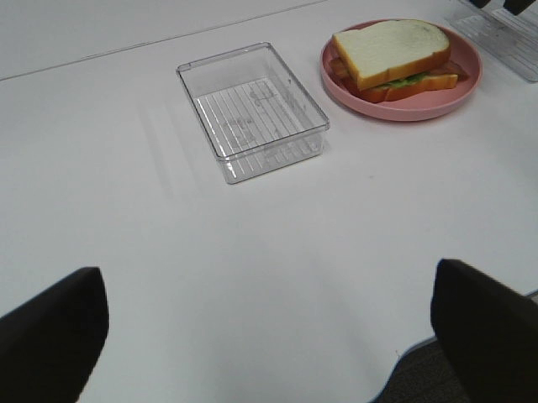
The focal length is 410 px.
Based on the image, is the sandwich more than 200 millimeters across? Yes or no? No
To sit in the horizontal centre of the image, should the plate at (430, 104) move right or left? left
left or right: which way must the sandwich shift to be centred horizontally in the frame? left
